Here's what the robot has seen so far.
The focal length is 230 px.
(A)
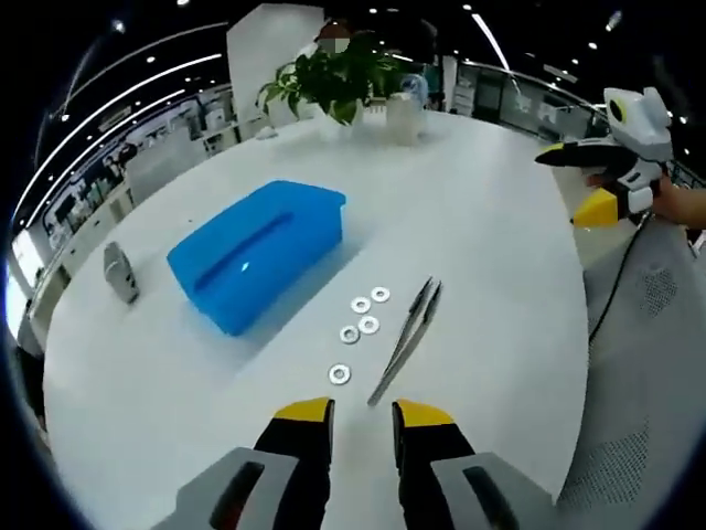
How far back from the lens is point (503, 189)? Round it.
~0.35 metres
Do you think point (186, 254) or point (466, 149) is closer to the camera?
point (186, 254)
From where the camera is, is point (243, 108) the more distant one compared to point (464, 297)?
yes
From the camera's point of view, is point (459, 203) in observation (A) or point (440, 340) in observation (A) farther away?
point (459, 203) in observation (A)
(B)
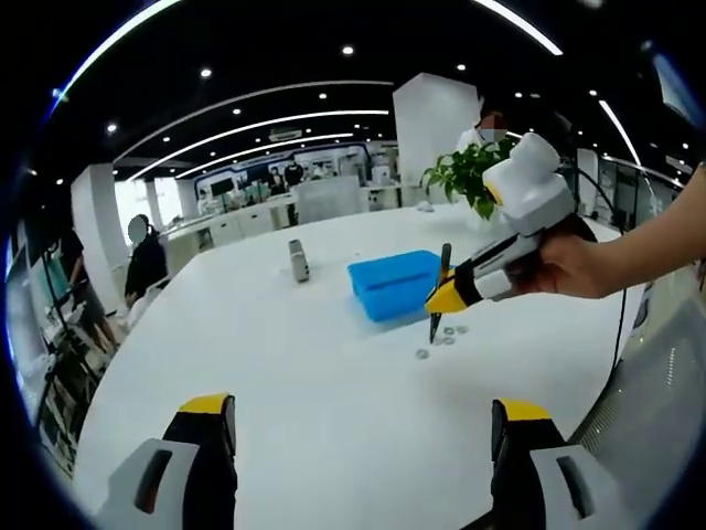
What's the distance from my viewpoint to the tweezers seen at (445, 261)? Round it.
~0.24 metres
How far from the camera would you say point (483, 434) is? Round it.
~0.17 metres
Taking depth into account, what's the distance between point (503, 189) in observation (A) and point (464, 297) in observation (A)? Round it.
~0.30 metres
